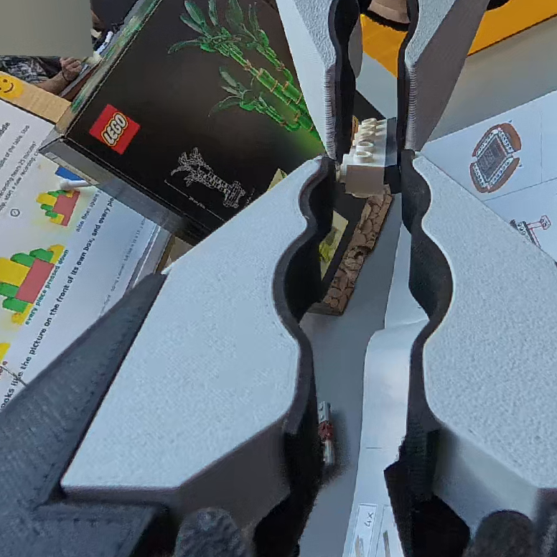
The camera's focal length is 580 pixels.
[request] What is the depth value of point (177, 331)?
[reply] 3.5 in.
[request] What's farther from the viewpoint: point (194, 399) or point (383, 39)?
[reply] I'd go with point (383, 39).
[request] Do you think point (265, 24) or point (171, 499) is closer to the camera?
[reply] Point (171, 499).
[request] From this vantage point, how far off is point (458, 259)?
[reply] 3.7 in.
